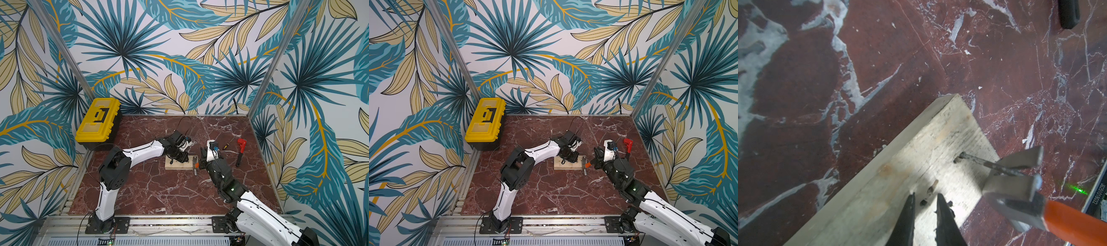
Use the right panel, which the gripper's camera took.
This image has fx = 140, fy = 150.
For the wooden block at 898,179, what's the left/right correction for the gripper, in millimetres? Left 18 mm.
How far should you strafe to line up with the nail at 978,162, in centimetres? Right 4.0 cm.
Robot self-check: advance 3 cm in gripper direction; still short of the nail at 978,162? Nope.
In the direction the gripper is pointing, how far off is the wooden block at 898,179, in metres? ~0.006 m.
